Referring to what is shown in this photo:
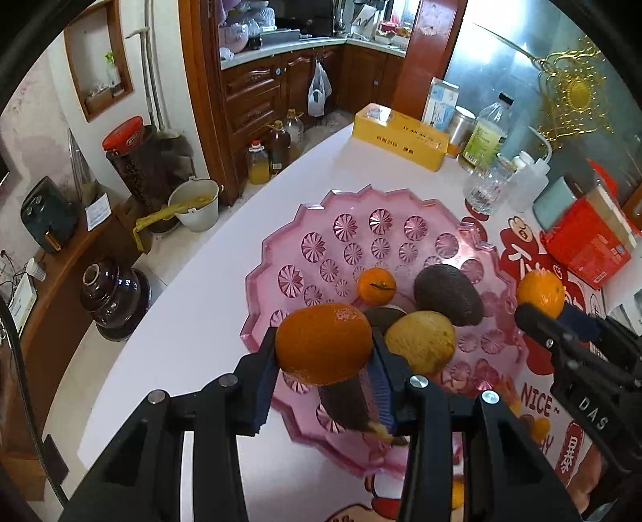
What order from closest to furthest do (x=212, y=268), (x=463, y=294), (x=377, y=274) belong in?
(x=463, y=294), (x=377, y=274), (x=212, y=268)

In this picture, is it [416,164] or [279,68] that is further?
[279,68]

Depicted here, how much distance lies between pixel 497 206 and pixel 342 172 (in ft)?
0.970

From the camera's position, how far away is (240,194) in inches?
50.60

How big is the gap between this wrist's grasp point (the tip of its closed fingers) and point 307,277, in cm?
10.8

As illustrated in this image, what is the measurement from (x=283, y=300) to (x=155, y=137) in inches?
42.74

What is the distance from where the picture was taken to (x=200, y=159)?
3.344ft

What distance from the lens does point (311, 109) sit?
1.400 m

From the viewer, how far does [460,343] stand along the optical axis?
0.227m

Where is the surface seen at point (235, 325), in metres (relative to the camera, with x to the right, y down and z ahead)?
(-0.085, 0.054, 0.238)

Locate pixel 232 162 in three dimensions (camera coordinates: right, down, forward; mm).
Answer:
(-429, -545, 1080)

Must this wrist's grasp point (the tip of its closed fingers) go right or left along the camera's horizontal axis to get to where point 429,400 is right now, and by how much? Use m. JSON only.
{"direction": "right", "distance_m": 0.037}

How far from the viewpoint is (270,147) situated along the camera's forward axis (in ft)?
4.132

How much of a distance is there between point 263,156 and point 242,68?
52.6cm

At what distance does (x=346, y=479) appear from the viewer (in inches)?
6.75

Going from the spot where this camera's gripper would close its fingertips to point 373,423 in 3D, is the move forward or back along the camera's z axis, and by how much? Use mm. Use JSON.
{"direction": "forward", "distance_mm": 22}

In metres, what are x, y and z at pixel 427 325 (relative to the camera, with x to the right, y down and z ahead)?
(0.088, 0.043, 0.186)

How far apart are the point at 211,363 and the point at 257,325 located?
0.284 ft

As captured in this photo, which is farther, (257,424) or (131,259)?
(131,259)

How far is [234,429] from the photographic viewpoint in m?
0.063

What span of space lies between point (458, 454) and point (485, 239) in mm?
332

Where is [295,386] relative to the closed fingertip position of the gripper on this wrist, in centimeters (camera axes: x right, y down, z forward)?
(-1.8, 5.0, 4.0)

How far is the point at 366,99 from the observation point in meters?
1.617

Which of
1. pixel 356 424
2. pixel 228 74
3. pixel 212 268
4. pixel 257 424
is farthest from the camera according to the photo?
pixel 228 74

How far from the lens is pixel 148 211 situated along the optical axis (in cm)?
98.2

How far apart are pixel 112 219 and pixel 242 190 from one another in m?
0.747

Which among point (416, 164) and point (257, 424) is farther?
point (416, 164)
